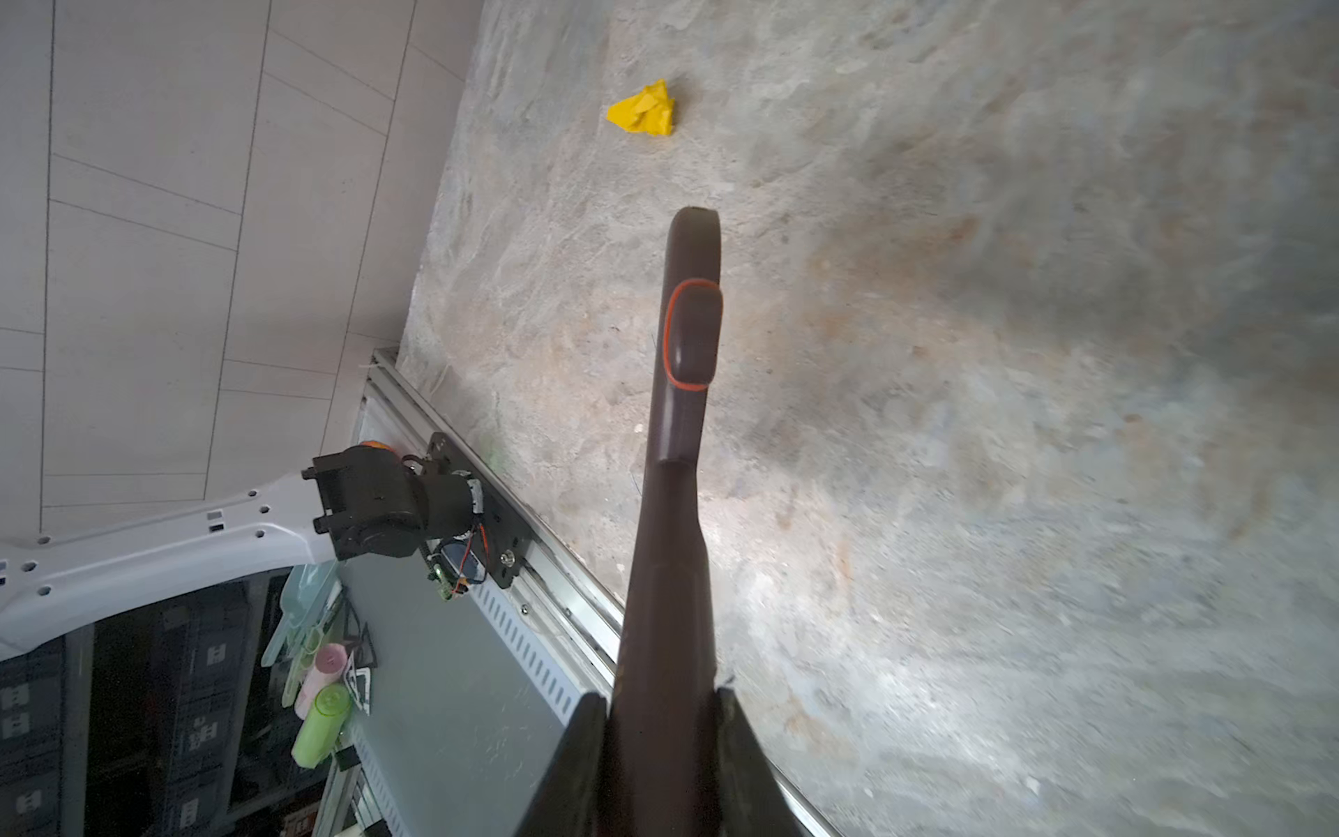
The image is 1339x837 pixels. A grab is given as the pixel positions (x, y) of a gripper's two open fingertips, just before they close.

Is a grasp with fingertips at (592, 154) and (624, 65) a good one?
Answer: No

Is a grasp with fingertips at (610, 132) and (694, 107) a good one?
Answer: Yes

